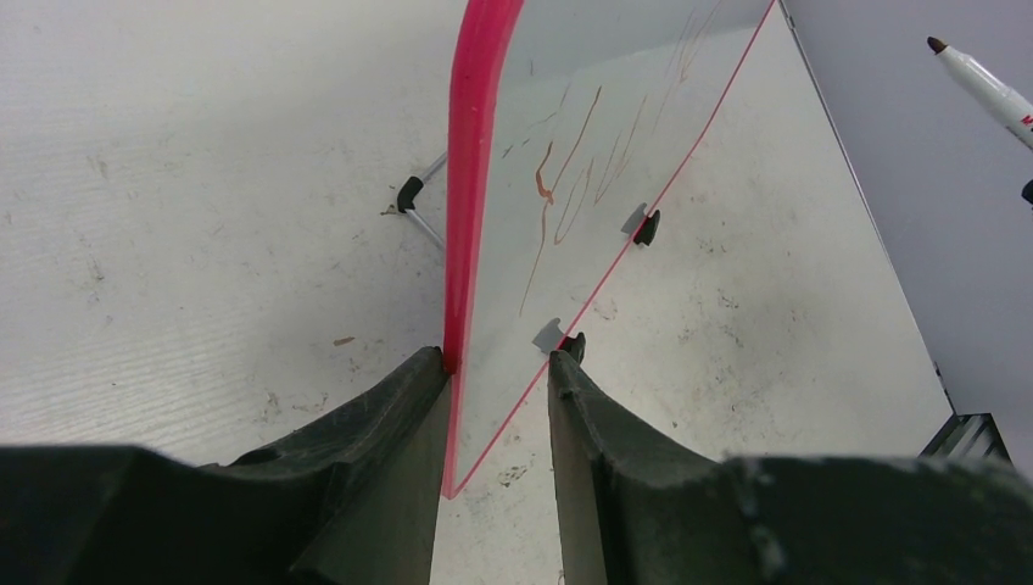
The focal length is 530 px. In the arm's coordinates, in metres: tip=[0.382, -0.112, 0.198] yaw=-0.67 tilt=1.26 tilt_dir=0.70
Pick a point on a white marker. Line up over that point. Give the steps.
White marker: at (999, 98)
Going straight down, the gripper lands at: (339, 414)
Gap right in the image ≈ 0.164 m
Gap up in the image ≈ 0.101 m
Image right, in the arm's axes = (cos(yaw), sin(yaw)) = (cos(-0.67), sin(-0.67)) = (0.784, -0.621)
Image up, in the arm's axes = (-sin(yaw), cos(yaw)) = (0.621, 0.784)
Move = gap right × image right + gap up × image up = 0.164 × (0.784, -0.621) + 0.101 × (0.621, 0.784) = (0.191, -0.023) m
New position = tip + move = (0.382, -0.112) + (0.191, -0.023) = (0.573, -0.135) m
Distance to move = √(0.191² + (-0.023)²) = 0.192 m
Already lined up (within 0.02 m)? 0.192 ≥ 0.02, so no
